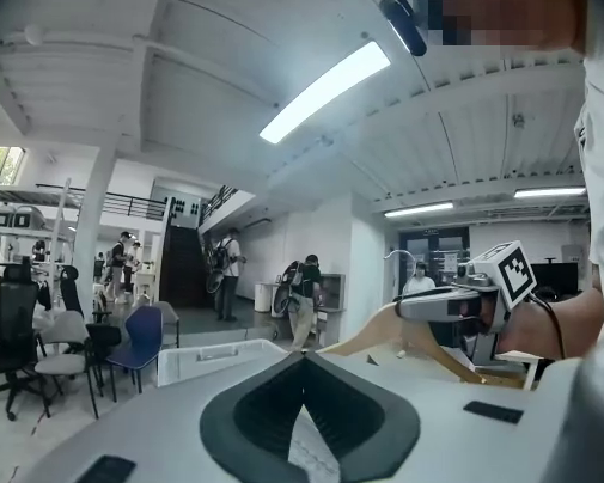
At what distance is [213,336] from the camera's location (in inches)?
91.49

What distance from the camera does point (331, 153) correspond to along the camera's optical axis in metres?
2.057

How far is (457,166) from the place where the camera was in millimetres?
2041

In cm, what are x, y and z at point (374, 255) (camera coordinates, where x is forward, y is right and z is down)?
(356.5, 150.4, 26.7)

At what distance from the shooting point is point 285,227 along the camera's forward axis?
4.470 m

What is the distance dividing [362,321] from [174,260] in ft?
18.776

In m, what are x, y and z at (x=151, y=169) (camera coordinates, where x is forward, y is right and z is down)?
(5.996, -6.168, -3.150)

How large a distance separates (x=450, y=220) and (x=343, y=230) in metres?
2.648

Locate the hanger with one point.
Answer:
(396, 335)

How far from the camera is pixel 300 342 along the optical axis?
2.672 metres

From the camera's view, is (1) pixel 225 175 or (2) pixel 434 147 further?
(1) pixel 225 175

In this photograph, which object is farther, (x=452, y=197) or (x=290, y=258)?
(x=290, y=258)

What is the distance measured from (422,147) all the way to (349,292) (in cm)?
238.0

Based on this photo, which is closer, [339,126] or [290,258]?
[339,126]

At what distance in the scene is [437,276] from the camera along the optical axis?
12.403 ft

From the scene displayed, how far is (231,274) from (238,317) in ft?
3.413

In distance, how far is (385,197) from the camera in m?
3.318

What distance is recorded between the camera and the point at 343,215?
325.3 cm
